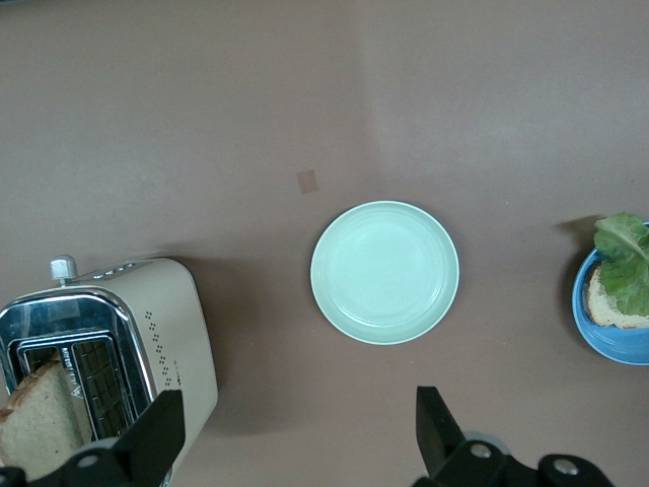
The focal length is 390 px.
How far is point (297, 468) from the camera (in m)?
0.613
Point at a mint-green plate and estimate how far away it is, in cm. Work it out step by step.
Pixel: (383, 264)
Endpoints: (333, 324), (436, 221)
Size in the image = sqrt((436 - 333)^2 + (324 - 221)^2) = 146 px
Real size ≈ 19.9 cm
Depth = focal length * real size / size in the image = 390 * 19.9 / 146 = 53.2 cm
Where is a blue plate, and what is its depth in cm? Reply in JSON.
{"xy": [621, 345], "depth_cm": 54.3}
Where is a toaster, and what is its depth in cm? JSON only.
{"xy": [125, 329], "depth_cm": 39.2}
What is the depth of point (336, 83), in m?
0.514
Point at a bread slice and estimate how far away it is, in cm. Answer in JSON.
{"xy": [604, 314], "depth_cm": 53.1}
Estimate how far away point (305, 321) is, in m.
0.571
